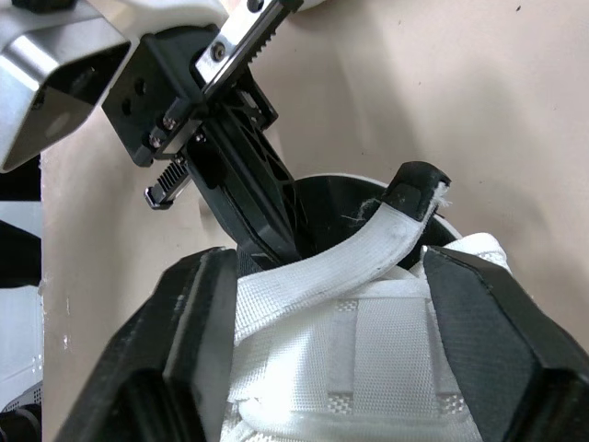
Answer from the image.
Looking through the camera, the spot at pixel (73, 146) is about 27.2 cm away.
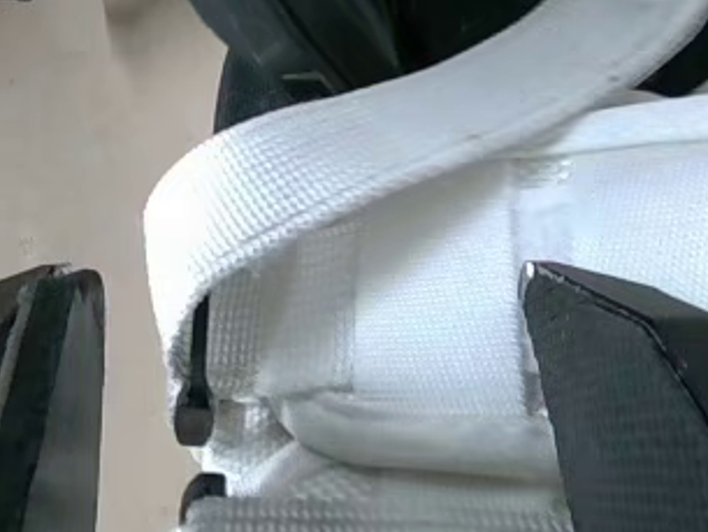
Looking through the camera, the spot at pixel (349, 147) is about 10.9 cm away.
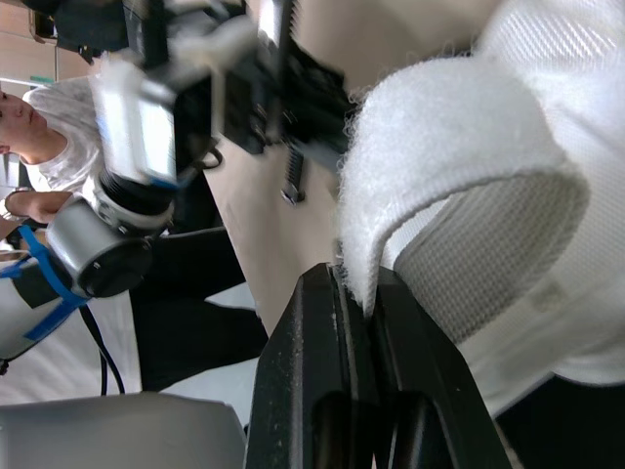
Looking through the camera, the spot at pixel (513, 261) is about 8.2 cm away.
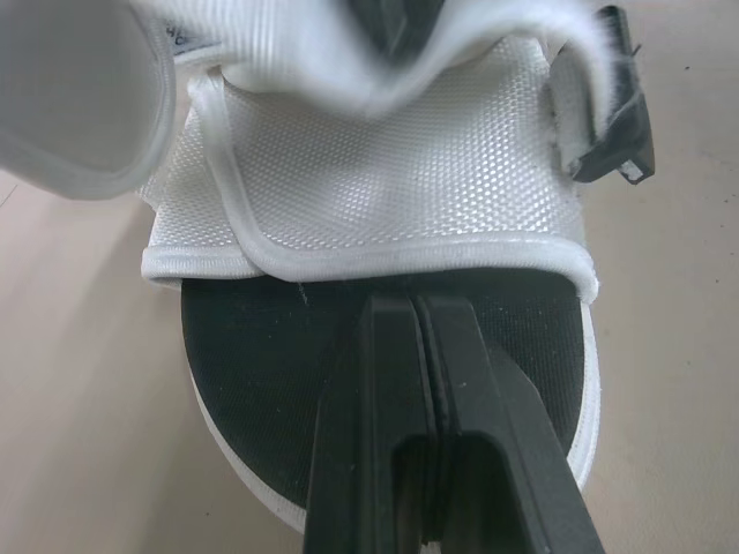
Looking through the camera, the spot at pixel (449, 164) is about 9.6 cm away.
